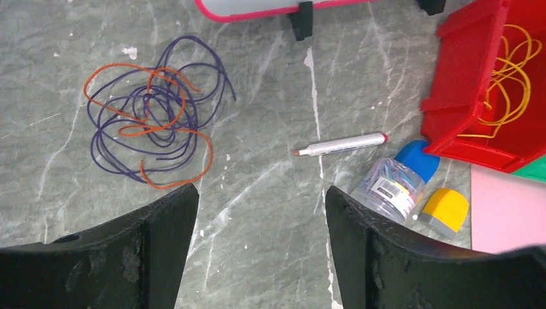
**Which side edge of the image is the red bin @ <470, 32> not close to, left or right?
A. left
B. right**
A

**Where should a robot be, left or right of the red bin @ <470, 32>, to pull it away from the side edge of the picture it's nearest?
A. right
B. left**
B

